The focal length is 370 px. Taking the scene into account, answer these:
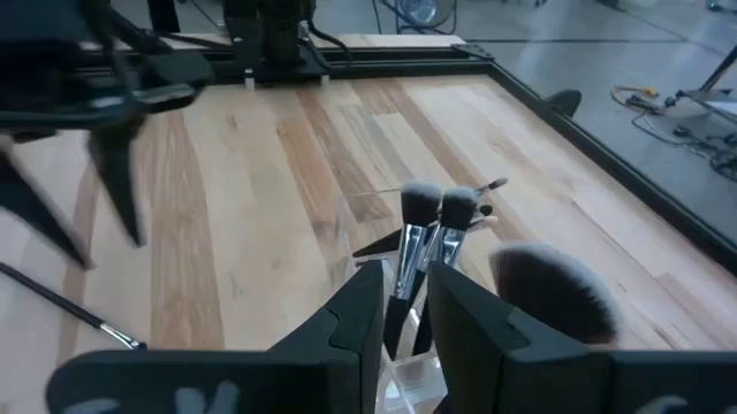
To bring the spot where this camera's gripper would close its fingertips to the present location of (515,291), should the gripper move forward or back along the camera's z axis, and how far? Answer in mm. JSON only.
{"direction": "forward", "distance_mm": 73}

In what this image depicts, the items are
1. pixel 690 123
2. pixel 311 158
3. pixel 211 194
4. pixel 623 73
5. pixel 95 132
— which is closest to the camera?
pixel 95 132

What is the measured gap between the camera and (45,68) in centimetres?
18.0

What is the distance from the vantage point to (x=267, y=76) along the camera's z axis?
0.50 m

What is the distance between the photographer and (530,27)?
3739 millimetres

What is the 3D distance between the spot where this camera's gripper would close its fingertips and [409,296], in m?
0.12

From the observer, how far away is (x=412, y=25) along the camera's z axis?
3122mm

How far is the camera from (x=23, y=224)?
0.30 m

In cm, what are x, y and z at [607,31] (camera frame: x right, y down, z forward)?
(257.8, -192.8, 402.9)

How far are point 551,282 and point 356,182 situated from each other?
0.25 meters

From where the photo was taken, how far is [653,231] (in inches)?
16.18

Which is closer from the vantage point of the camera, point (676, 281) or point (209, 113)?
point (676, 281)

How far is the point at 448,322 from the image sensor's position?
85 millimetres

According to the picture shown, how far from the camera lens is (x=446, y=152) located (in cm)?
46.3

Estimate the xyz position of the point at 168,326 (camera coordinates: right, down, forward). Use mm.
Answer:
(-139, 81, 257)

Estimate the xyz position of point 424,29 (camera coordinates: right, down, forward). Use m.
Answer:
(0.458, -1.521, 3.156)

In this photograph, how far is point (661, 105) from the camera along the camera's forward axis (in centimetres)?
282.5

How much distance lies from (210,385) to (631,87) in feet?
12.44

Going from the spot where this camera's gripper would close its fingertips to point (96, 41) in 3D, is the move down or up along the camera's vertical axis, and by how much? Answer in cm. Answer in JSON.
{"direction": "up", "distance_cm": 10.5}

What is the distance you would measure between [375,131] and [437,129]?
0.283 ft

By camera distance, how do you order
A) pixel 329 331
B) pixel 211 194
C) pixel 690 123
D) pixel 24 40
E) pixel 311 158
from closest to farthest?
1. pixel 329 331
2. pixel 24 40
3. pixel 211 194
4. pixel 311 158
5. pixel 690 123

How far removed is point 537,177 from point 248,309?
0.36m

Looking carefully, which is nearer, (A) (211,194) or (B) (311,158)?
(A) (211,194)

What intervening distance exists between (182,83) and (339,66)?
36.9 cm

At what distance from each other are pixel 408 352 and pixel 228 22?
0.54 metres

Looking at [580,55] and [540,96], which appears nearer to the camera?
[540,96]

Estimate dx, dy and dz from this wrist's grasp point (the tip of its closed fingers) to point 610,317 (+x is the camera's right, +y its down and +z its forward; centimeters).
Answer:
(8.9, 2.7, 4.4)
